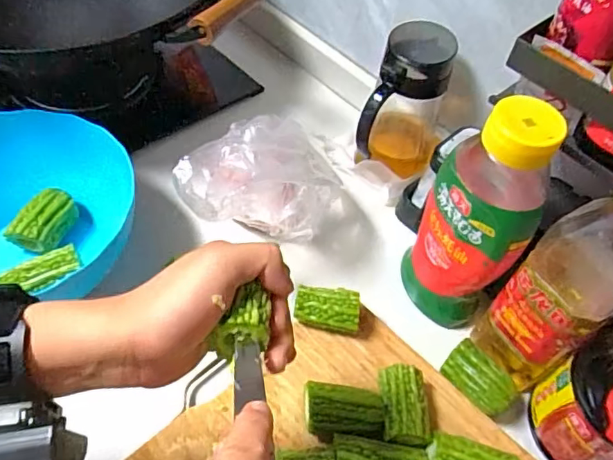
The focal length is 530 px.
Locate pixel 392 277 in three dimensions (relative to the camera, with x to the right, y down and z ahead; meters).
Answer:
(0.110, 0.061, 0.684)

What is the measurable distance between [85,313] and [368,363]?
292 millimetres

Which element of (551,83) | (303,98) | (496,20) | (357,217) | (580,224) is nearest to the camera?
(580,224)

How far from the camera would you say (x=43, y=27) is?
0.742 meters

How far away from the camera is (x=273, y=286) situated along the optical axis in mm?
287

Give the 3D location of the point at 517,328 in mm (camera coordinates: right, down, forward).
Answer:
(177, 82, 448)

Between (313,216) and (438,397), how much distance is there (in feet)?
0.738

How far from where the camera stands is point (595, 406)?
15.66 inches

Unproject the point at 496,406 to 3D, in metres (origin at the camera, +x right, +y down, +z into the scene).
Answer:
(0.165, 0.152, 0.461)

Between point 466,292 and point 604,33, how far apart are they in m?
0.239

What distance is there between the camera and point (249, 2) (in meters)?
0.521

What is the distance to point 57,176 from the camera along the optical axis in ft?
1.841

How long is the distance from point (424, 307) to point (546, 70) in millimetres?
252

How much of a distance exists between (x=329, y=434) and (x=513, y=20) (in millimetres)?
418

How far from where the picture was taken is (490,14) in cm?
53.4

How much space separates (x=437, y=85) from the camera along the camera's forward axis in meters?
0.544

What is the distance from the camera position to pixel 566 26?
406mm

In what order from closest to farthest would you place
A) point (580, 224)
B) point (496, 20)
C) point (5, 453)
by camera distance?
1. point (5, 453)
2. point (580, 224)
3. point (496, 20)

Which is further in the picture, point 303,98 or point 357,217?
point 303,98

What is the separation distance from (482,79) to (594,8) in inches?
7.45

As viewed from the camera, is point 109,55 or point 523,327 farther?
point 109,55

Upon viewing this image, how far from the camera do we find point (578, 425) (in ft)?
1.357

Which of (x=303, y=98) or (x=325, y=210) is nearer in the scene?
(x=325, y=210)
